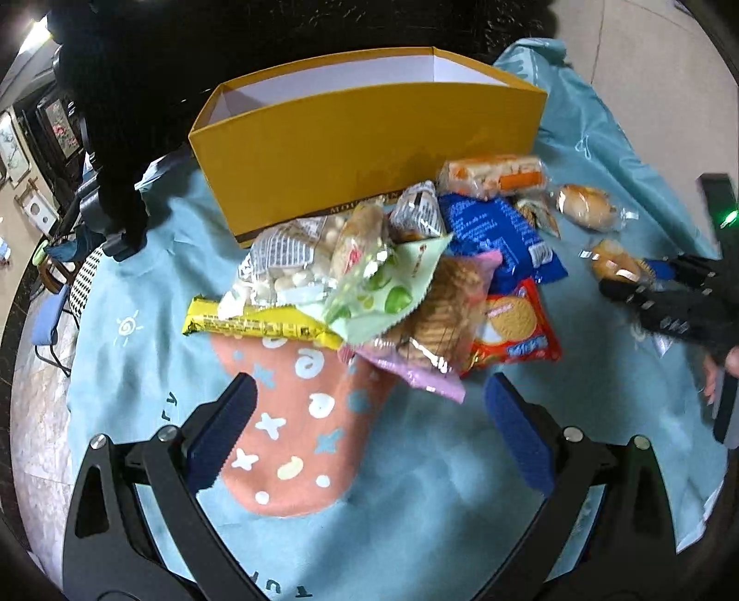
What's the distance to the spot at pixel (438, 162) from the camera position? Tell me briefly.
Looks like 23.3 centimeters.
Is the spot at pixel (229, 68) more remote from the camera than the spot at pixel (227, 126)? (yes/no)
yes
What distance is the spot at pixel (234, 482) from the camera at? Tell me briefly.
It's 13.1 centimeters away.
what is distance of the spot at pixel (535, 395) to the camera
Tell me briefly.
Somewhere near 15.5 centimeters.
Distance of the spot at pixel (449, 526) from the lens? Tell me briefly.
The depth is 11.5 centimeters.
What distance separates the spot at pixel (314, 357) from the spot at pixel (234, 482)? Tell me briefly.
Close to 10.1 centimeters.
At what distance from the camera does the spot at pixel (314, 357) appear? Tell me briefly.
Depth: 18.1 centimeters.
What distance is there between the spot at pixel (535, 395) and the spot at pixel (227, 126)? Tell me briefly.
It's about 27.1 centimeters.
